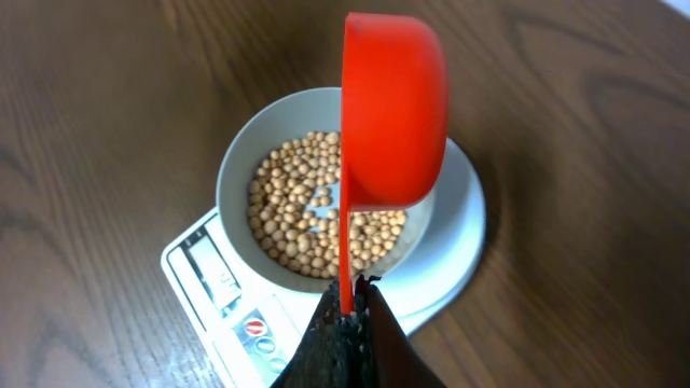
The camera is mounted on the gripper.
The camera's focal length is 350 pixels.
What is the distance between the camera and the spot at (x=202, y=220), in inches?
10.3in
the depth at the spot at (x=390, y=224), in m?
0.216m
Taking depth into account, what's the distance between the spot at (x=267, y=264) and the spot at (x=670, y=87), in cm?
33.3cm
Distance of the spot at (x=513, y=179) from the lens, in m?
0.264m
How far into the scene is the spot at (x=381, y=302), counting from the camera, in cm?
7.8cm
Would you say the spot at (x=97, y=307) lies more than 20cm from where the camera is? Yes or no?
yes
